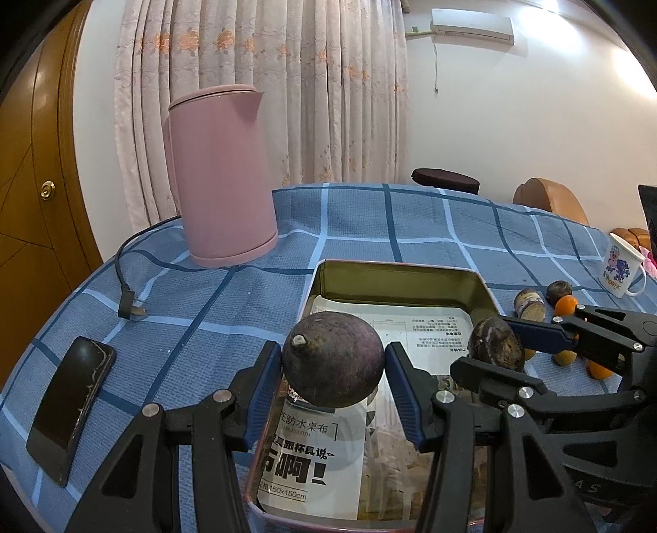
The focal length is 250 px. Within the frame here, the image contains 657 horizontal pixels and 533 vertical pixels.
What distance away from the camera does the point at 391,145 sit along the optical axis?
2005 millimetres

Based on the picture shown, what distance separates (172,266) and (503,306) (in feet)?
1.385

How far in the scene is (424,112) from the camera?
6.610ft

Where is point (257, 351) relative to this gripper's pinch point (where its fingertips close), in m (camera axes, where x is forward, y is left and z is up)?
(0.062, 0.059, -0.020)

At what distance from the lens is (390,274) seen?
0.227 metres

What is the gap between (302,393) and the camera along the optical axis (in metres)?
0.108

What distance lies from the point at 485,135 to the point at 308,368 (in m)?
2.745

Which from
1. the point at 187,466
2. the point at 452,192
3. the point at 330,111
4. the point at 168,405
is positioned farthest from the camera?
the point at 330,111

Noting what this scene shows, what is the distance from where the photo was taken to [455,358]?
0.601 ft

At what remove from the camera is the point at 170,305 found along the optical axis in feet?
0.785

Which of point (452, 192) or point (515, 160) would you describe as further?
point (515, 160)

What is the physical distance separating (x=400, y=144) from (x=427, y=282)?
7.916 feet

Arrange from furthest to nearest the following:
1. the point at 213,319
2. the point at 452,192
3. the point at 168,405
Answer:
the point at 452,192 > the point at 213,319 > the point at 168,405

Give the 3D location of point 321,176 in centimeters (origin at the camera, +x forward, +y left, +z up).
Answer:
(136.3, 5.4, 61.3)

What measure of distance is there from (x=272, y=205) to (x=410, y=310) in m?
0.240

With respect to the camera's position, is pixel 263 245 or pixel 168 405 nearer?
pixel 168 405

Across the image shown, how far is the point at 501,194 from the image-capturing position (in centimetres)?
203.9

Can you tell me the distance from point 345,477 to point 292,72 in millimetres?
1445

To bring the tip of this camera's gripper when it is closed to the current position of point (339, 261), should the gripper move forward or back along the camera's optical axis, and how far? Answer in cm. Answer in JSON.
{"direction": "forward", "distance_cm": 9.6}

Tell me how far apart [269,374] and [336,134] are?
1558 millimetres

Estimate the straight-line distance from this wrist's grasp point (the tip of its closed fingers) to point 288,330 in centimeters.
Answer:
9.0

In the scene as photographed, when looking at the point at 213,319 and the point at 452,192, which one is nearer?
the point at 213,319

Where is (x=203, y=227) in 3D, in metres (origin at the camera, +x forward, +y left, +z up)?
(0.284, 0.160, 0.069)

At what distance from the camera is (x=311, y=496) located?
3.97 inches

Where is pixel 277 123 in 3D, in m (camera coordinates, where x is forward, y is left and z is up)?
(1.014, 0.256, 0.762)

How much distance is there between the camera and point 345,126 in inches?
55.74

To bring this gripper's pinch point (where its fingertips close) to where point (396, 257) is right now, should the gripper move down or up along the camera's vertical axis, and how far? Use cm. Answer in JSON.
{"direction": "up", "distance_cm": 6.8}
